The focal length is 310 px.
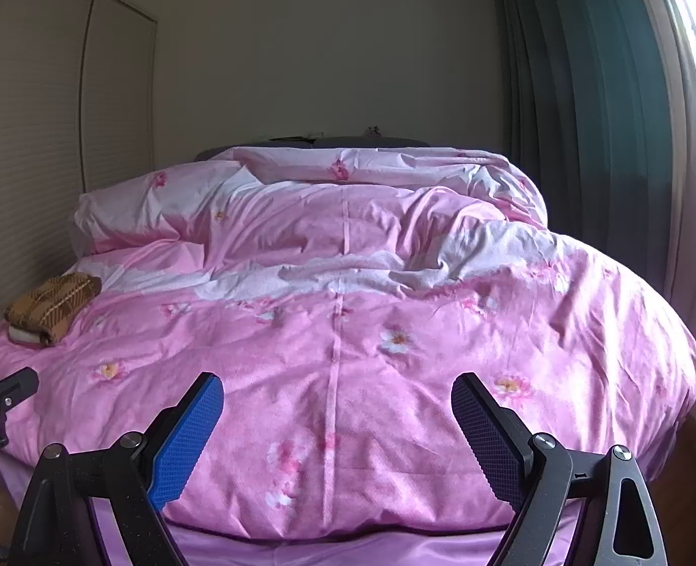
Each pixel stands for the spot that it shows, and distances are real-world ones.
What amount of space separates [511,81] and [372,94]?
1128 millimetres

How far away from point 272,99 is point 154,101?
1.059 meters

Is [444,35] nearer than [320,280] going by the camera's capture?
No

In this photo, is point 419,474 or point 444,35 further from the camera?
point 444,35

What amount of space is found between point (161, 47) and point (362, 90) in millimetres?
1808

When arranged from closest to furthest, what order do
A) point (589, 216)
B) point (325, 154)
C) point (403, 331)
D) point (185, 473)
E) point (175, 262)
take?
point (185, 473) → point (403, 331) → point (175, 262) → point (325, 154) → point (589, 216)

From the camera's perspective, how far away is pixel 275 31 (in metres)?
1.867

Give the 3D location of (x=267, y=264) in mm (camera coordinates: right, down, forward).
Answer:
(-185, -43, 703)

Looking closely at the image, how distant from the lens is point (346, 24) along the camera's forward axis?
188.3cm

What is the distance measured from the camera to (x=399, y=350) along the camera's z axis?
1.580 feet

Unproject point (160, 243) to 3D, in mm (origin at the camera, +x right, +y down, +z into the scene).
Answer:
(-536, -114, 781)

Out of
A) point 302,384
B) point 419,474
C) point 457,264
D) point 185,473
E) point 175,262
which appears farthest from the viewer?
point 175,262

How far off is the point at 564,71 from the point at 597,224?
98.8 cm

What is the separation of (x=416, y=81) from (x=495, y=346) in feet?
7.817

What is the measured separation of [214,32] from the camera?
1.790 meters

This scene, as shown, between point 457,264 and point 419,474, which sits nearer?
point 419,474

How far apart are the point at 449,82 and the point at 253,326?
2.528 metres

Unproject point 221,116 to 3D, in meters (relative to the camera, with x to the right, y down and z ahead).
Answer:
(-1.001, -1.346, 2.113)

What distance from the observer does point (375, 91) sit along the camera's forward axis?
213.3 cm

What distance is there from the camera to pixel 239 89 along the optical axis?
2042 millimetres

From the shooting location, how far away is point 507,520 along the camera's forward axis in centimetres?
26.2

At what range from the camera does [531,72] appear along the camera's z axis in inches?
61.68

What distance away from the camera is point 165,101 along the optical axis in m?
1.974
